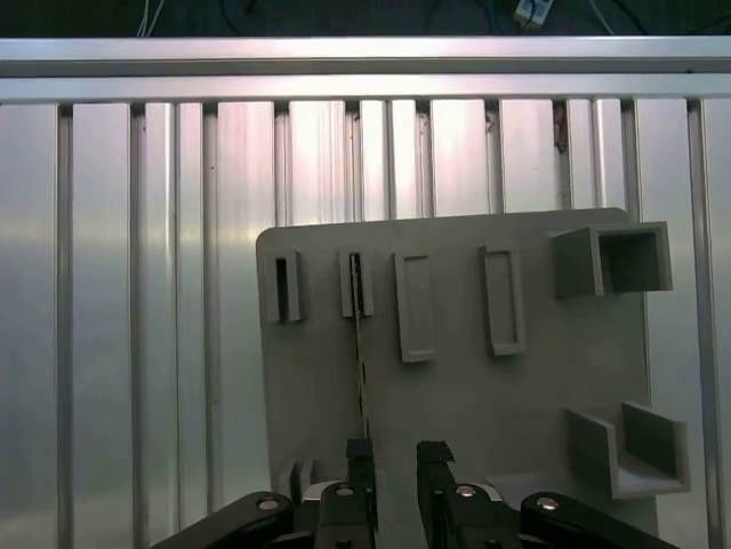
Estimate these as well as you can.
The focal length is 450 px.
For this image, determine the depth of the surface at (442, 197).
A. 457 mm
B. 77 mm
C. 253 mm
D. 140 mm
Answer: C. 253 mm
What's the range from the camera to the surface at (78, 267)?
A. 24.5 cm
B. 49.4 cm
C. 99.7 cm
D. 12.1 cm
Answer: A. 24.5 cm
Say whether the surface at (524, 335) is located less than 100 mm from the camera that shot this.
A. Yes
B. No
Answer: B. No
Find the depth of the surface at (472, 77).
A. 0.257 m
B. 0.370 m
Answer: A. 0.257 m
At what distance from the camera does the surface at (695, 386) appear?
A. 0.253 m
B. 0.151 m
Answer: A. 0.253 m
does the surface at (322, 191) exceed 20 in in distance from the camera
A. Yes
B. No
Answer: B. No
